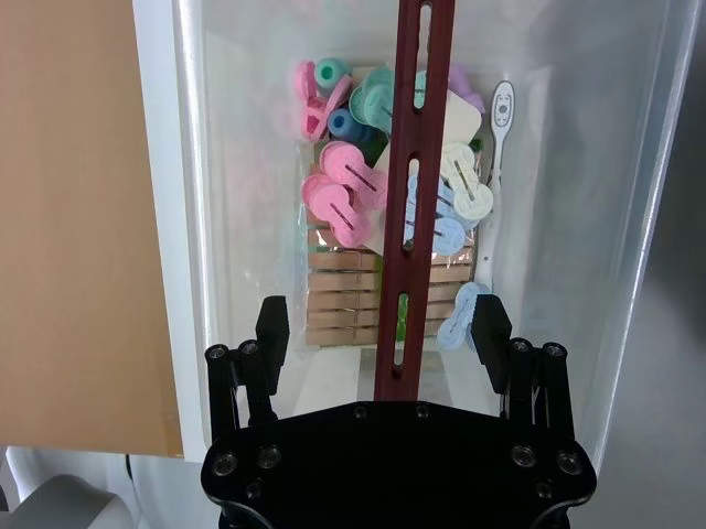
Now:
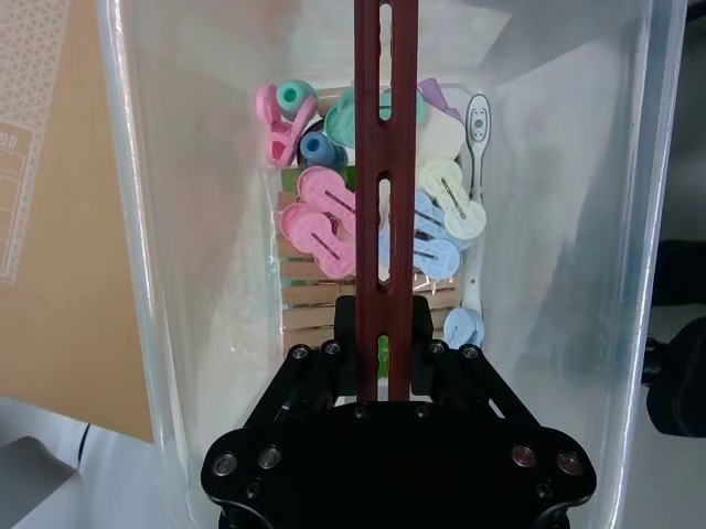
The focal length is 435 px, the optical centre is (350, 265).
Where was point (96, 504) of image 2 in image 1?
[165, 512]
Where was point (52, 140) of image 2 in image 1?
out of view
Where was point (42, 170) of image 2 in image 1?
out of view
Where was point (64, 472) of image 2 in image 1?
[102, 499]
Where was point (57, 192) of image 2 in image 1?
out of view
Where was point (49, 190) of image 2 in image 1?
out of view
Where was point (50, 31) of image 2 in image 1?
out of view
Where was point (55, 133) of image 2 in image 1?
out of view
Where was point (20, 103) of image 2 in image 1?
out of view
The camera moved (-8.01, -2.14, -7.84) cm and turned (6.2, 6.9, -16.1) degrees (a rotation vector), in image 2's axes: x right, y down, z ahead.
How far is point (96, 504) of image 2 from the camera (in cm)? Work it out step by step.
In image 1: (165, 512)
Lens distortion: small
With the camera's turn undone = (165, 512) rotated by (-6.2, -6.9, 16.1) degrees = (5, 520)
Disparity in x = 5 - 96 = -91 px
Pixels from centre = 5 - 350 = -345 px
Depth = (focal length · move right - pixels from centre · move ahead) / disparity = (435 · (-8.01) - (-345) · (-7.84)) / (-91) = (-3484.35 - 2704.8) / (-91) = -6189.15 / (-91) = 68.0 cm
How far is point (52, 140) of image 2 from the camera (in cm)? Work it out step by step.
In image 1: out of view, so can't triangulate
Depth ≈ 44.9 cm
